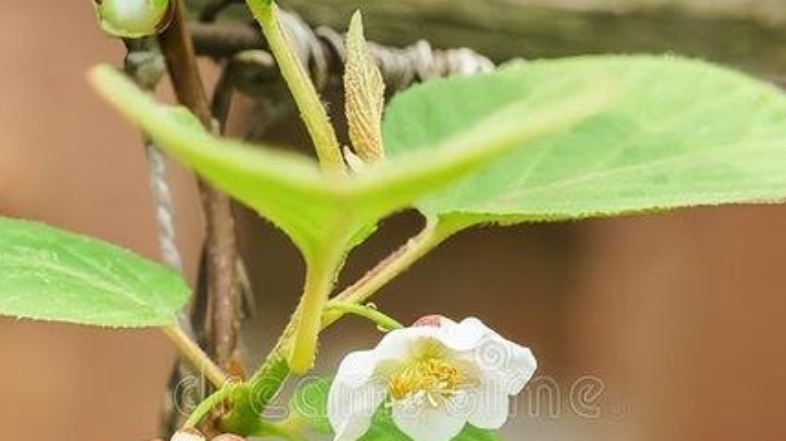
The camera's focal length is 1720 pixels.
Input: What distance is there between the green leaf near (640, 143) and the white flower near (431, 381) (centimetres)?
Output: 3.1 cm
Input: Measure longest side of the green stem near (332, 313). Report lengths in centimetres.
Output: 3.0 cm
